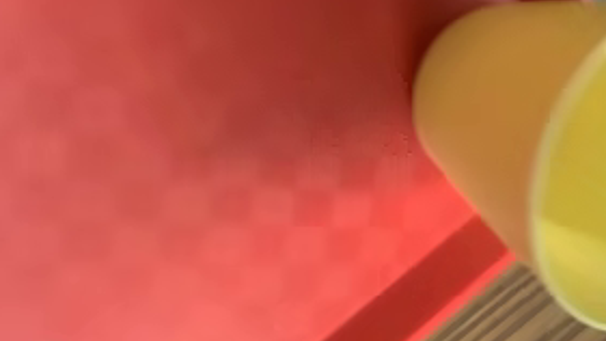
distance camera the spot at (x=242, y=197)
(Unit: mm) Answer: around 210 mm
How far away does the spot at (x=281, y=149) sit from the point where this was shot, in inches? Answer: around 8.2 in
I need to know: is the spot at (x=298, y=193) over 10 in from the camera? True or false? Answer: false
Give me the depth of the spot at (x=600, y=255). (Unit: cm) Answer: around 17.4 cm
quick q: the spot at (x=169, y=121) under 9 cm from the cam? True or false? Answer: false
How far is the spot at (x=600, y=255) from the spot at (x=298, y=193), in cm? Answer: around 8.9 cm
